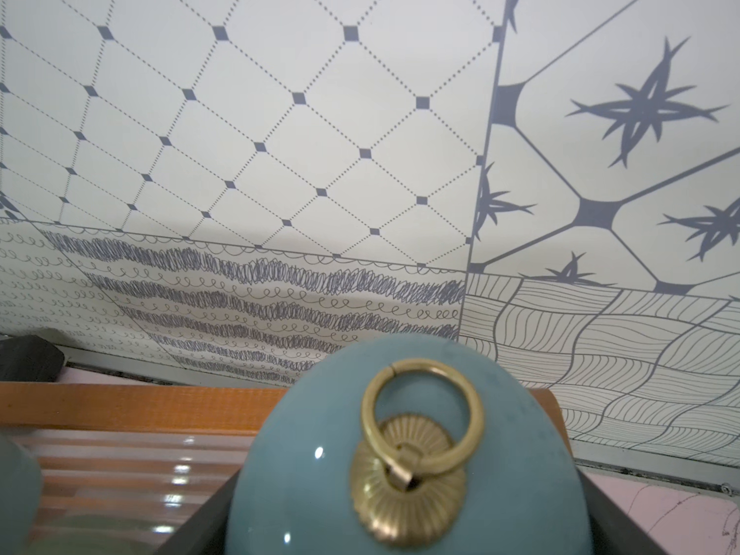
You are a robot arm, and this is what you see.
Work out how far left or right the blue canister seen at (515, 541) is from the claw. Right by 2.0 cm
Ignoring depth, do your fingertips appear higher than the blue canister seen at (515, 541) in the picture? Yes
